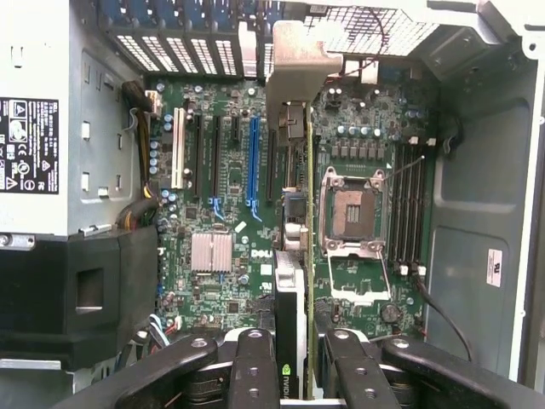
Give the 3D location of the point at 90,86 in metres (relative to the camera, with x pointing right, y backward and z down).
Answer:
(-0.139, -0.255, -0.094)

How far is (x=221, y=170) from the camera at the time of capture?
0.375 m

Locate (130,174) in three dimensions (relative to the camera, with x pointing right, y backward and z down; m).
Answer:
(-0.144, -0.343, -0.035)

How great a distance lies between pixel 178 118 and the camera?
35.9 cm

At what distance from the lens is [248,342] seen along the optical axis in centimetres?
10.2

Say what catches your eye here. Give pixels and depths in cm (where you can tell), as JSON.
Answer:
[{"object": "bracket", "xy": [298, 60]}, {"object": "CPU socket", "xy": [351, 209], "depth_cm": 38.0}, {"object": "gpu", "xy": [289, 307], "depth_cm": 12.5}]

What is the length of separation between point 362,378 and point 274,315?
53 mm

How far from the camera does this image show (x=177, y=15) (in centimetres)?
25.6

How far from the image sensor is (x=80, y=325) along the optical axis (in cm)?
24.3

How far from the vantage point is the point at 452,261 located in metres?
0.343

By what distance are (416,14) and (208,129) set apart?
0.742 ft

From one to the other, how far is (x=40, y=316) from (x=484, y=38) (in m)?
0.375

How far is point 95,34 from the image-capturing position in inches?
10.15

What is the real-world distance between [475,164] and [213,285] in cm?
29.9

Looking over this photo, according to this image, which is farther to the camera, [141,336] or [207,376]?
[141,336]

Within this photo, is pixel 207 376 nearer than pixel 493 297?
Yes

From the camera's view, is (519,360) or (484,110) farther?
(484,110)

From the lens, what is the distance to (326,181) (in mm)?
377
